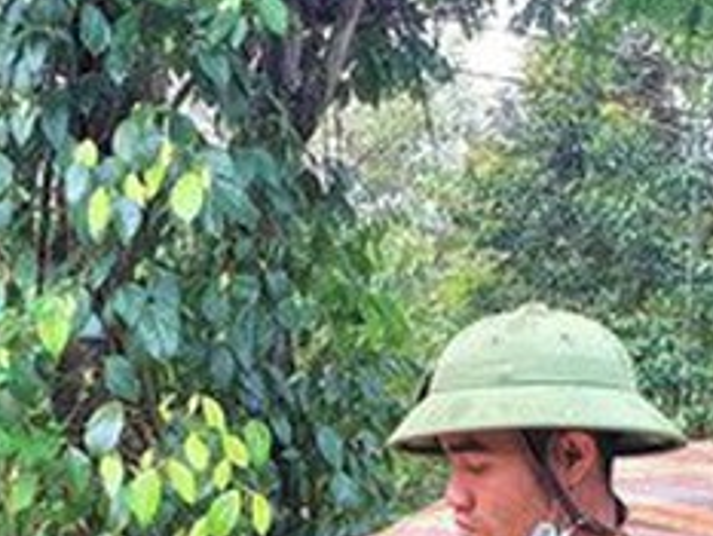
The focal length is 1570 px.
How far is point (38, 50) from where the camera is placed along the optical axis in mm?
3292

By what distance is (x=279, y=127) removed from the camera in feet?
12.4

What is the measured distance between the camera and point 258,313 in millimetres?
3570

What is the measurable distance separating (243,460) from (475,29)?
11.8 ft

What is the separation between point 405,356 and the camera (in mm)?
4281

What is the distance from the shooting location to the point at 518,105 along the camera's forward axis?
11.9 metres

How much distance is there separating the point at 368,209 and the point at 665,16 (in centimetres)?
138

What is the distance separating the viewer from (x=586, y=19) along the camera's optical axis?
664 cm

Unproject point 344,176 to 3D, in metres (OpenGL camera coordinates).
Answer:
(-0.03, 0.23, -4.06)

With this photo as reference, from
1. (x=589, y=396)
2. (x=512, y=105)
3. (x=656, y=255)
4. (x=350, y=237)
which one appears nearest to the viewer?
(x=589, y=396)

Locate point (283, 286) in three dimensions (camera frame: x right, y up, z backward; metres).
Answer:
(-0.17, -0.04, -3.65)

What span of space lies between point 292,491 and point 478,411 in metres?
2.51

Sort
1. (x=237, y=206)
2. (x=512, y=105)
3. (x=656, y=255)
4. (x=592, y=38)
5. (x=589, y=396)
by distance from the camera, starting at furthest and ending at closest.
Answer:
(x=512, y=105) > (x=656, y=255) > (x=592, y=38) > (x=237, y=206) > (x=589, y=396)

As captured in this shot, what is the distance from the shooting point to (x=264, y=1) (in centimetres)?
326

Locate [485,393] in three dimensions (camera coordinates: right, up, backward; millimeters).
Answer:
(114, -111, -1386)

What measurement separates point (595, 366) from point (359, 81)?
3.30 meters

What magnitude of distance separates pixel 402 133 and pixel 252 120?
9629 mm

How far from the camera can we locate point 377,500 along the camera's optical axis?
391cm

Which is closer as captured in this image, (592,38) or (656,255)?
(592,38)

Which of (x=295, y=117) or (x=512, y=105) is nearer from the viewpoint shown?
(x=295, y=117)

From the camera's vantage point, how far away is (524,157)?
1098 cm

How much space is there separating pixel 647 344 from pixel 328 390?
5.03 m
